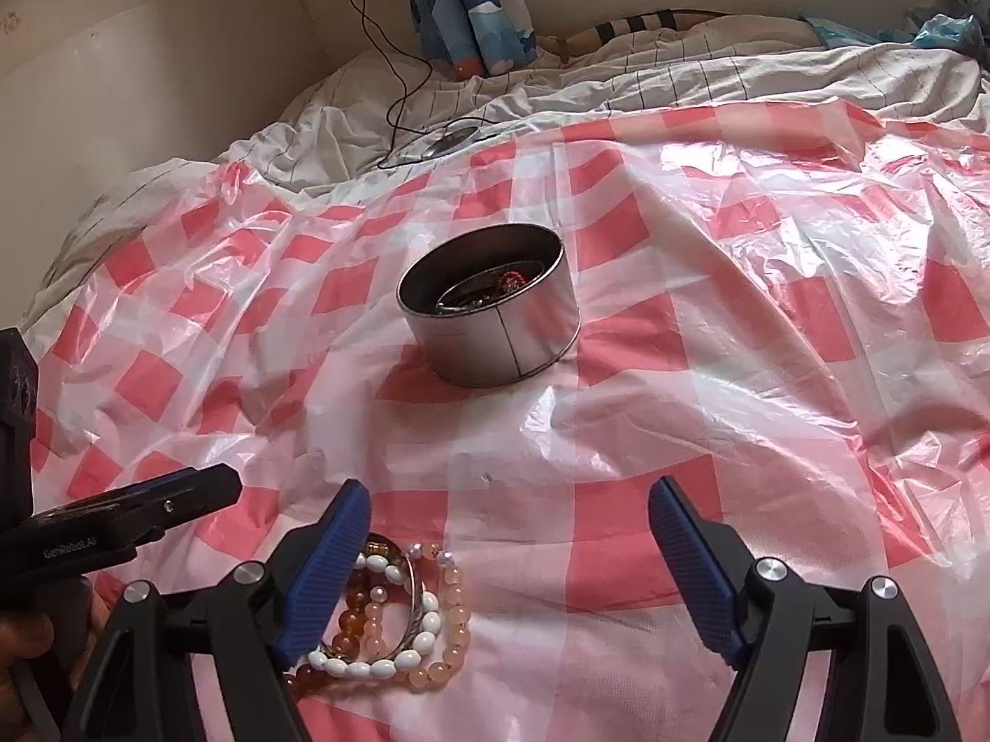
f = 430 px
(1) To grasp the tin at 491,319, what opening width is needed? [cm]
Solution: 8.8 cm.
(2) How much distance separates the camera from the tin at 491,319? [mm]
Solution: 202 mm.
